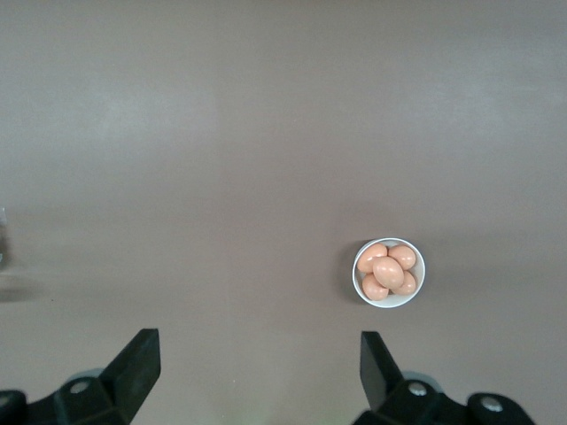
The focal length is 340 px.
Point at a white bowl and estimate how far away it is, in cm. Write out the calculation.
Position in the image: (394, 300)
Edges: (353, 273), (424, 273)
Span in the image = 424 - 353 = 71 px
Actual span ≈ 11.7 cm
Depth = focal length × actual span / span in the image = 340 × 11.7 / 71 = 56.0 cm
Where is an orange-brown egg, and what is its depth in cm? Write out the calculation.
Position in the image: (373, 289)
Edges: (364, 279), (383, 298)
Span in the image = √((383 - 364)² + (298 - 279)²) = 27 px
Actual span ≈ 4.3 cm
Depth = focal length × actual span / span in the image = 340 × 4.3 / 27 = 54.1 cm
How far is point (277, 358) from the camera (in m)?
0.628
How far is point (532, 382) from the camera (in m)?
0.635
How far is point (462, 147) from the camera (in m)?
0.568
